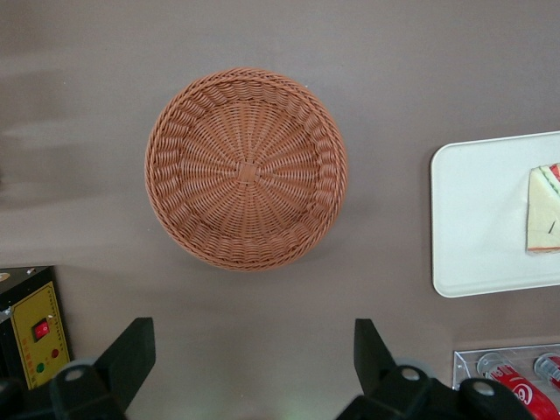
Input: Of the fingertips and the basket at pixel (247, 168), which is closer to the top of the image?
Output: The basket at pixel (247, 168) is nearer the top of the image than the fingertips.
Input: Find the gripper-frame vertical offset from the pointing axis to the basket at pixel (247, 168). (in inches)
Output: Just 2.4 in up.
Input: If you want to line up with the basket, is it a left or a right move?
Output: Left, that's it.
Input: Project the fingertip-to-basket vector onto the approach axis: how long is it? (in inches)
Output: Roughly 15.1 in ahead of the tips.
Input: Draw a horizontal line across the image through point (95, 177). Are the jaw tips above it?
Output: No.
